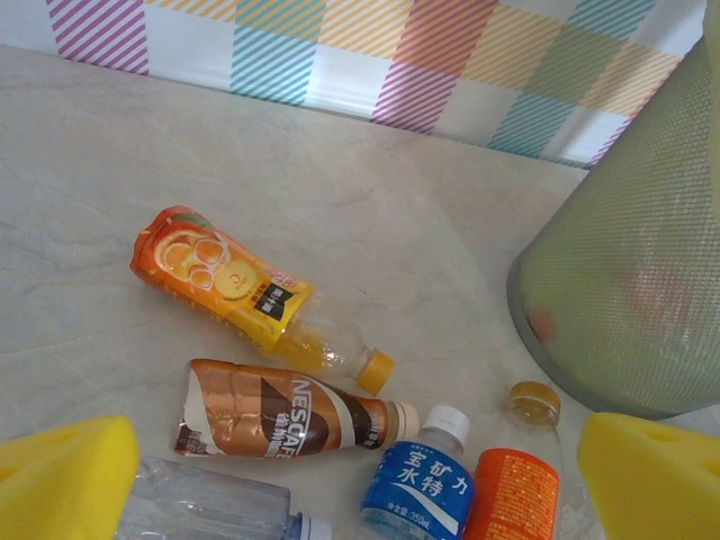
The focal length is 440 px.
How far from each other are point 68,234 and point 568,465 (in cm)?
45.2

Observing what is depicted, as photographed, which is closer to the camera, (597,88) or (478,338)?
(478,338)

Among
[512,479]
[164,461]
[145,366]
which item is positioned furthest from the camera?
[145,366]

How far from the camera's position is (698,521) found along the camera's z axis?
0.208ft

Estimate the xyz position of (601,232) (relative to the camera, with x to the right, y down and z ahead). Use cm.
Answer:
(19.4, -3.1, 34.3)

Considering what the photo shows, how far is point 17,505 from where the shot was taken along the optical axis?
0.203 ft

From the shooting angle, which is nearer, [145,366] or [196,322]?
[145,366]

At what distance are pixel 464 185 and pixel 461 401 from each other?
0.277 meters

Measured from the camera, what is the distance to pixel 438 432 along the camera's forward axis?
302 mm

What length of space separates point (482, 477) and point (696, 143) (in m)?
0.252

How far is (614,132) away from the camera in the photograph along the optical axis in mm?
620

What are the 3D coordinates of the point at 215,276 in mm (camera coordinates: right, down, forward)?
(-96, 3, 307)

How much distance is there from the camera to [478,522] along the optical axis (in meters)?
0.272

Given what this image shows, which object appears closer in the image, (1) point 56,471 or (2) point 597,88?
(1) point 56,471

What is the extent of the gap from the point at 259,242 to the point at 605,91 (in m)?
0.488

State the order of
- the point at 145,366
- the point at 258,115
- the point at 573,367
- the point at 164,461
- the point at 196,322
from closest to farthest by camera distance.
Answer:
1. the point at 164,461
2. the point at 145,366
3. the point at 196,322
4. the point at 573,367
5. the point at 258,115

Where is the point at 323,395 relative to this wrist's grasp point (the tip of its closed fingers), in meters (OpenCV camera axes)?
(-0.020, 0.045, 0.193)

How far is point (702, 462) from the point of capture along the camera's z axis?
6.8cm

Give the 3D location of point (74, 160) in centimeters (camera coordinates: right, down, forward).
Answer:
(-25.2, -10.0, 39.5)

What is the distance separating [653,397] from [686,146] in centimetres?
20.6

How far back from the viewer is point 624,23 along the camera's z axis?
494mm

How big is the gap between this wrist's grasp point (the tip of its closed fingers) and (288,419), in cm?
18.5

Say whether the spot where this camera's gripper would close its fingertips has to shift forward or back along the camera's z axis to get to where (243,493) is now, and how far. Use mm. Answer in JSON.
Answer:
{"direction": "forward", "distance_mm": 152}

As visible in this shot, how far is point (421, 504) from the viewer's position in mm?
252

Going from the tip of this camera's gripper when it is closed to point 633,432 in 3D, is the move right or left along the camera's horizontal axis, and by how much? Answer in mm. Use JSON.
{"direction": "right", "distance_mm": 49}

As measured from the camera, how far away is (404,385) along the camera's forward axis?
1.190 ft

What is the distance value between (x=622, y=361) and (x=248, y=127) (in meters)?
0.426
